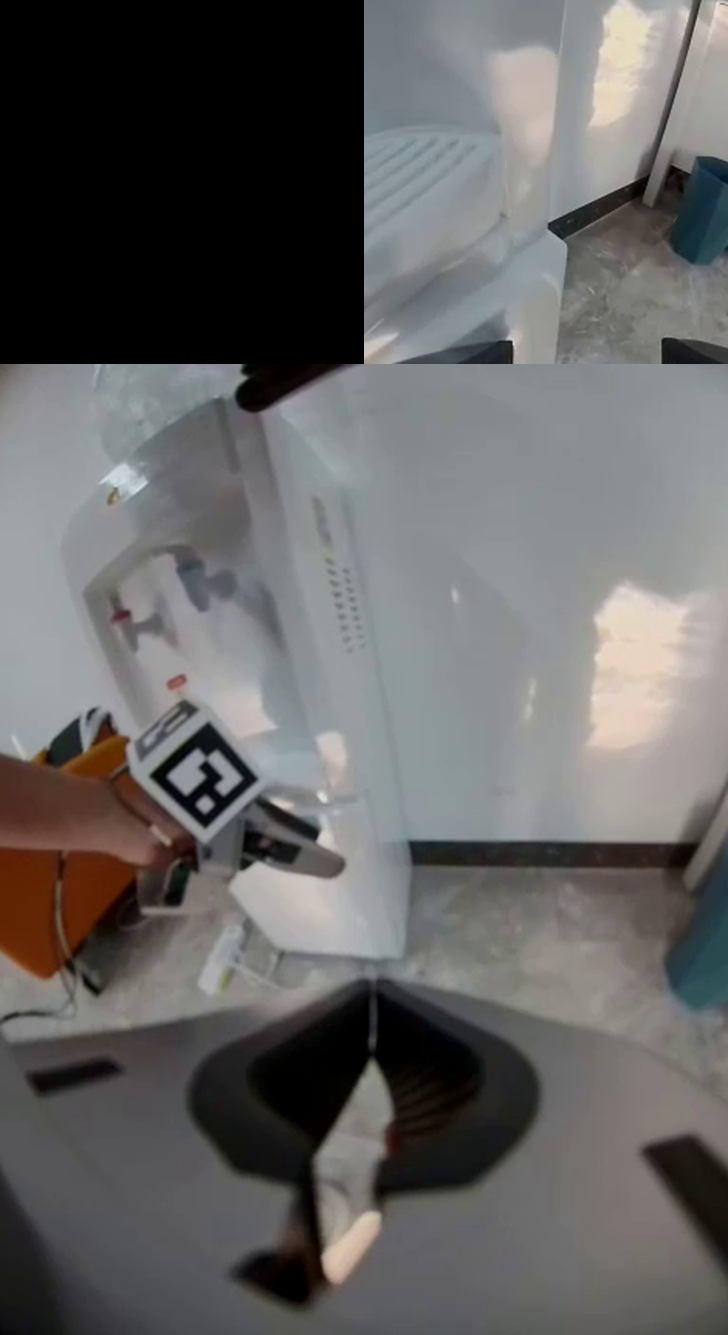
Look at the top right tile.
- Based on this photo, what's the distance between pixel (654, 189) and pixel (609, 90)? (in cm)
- Looks like 48.3 cm.
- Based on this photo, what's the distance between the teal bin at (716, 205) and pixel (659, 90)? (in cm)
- Looks like 40.3 cm.
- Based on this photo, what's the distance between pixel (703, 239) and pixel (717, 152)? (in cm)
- Looks like 31.2 cm.
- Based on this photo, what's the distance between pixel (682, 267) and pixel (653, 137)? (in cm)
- Looks like 46.8 cm.
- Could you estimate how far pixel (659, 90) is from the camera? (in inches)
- Close to 26.9 in.
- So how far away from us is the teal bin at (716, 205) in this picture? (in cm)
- The camera is 50.5 cm from the teal bin at (716, 205).
